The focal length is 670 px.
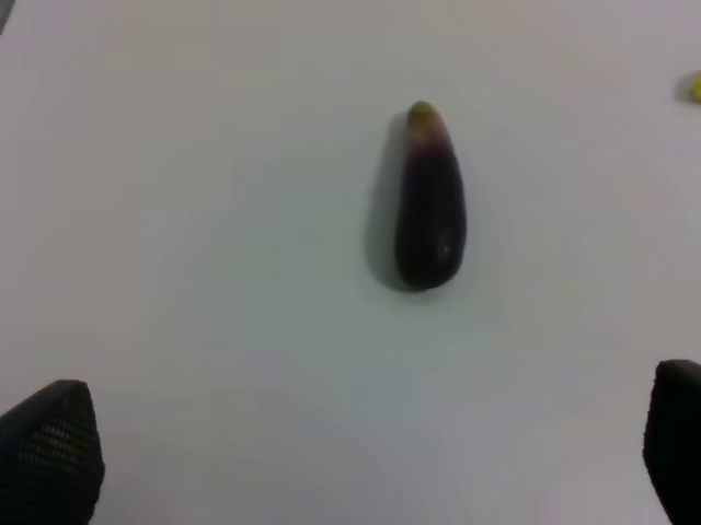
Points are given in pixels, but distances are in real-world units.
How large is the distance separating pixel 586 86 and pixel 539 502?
0.32 metres

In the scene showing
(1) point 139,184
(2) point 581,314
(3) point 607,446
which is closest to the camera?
(3) point 607,446

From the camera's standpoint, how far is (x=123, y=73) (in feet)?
1.70

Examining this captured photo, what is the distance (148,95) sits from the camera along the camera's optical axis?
0.51 metres

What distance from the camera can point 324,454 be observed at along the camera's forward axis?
1.185 feet

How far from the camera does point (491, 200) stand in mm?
459

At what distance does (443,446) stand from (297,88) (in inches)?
11.54

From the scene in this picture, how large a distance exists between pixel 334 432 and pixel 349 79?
28.2 cm

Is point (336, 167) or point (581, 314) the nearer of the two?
point (581, 314)

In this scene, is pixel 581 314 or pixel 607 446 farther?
pixel 581 314

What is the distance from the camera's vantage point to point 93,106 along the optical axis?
1.635 feet

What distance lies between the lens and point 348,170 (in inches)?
18.55

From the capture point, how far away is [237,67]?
52.6cm

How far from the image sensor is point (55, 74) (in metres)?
0.52

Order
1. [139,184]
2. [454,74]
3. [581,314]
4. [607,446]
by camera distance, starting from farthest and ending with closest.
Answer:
[454,74] → [139,184] → [581,314] → [607,446]

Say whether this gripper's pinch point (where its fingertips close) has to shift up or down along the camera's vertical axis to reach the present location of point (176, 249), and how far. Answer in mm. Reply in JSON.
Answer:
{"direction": "up", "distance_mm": 37}

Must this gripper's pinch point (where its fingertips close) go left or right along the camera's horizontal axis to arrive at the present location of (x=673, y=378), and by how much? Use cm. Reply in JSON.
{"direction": "right", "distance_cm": 4.9}

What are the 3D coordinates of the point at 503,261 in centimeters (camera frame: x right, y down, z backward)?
(9.6, -0.1, -43.2)

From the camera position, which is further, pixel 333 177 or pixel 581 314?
pixel 333 177

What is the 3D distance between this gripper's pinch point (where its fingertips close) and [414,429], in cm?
26.0

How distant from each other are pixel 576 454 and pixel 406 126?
9.55 inches

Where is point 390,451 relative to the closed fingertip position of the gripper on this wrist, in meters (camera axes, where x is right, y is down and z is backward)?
(0.016, 0.074, -0.243)

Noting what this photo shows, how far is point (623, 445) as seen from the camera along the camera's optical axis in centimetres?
36.8

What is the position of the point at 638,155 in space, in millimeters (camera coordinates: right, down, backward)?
(204, -78, -485)

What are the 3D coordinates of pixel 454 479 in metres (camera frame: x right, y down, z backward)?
(0.053, 0.114, -0.356)

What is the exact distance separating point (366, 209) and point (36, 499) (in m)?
0.36

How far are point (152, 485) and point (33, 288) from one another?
0.490ft
